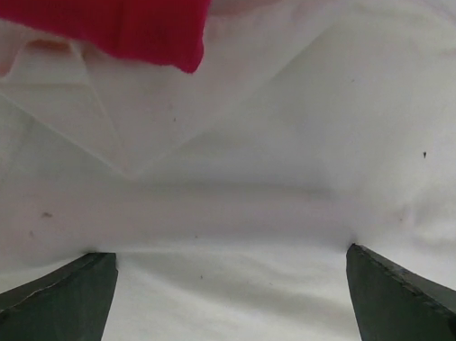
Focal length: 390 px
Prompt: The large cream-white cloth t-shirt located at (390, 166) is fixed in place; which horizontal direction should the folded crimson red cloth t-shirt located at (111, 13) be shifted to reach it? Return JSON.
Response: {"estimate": "right"}

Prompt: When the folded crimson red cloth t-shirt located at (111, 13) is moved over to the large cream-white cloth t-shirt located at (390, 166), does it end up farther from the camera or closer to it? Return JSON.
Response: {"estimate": "farther"}

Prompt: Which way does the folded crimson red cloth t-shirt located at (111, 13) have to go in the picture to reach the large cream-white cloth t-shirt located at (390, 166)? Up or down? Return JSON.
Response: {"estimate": "down"}

